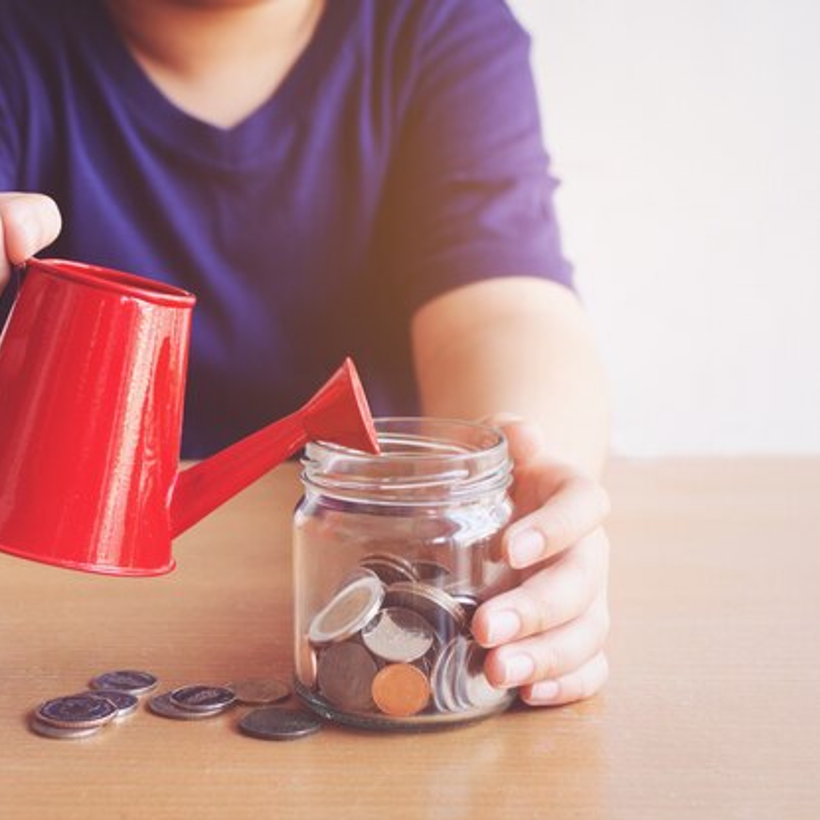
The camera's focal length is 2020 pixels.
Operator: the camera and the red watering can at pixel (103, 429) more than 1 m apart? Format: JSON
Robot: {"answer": false}
